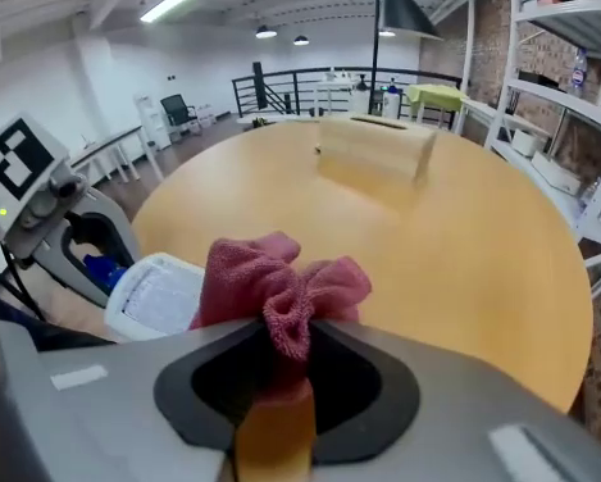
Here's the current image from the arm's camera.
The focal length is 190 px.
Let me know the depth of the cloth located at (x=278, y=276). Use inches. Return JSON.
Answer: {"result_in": 4.1}
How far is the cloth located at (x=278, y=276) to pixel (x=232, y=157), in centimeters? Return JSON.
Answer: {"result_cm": 48.1}
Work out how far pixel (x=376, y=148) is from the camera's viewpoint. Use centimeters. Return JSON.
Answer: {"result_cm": 33.2}
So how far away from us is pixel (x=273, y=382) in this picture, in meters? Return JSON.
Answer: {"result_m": 0.099}
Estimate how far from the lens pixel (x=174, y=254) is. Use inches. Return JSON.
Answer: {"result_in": 10.0}
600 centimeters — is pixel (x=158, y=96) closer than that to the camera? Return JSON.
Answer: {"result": true}
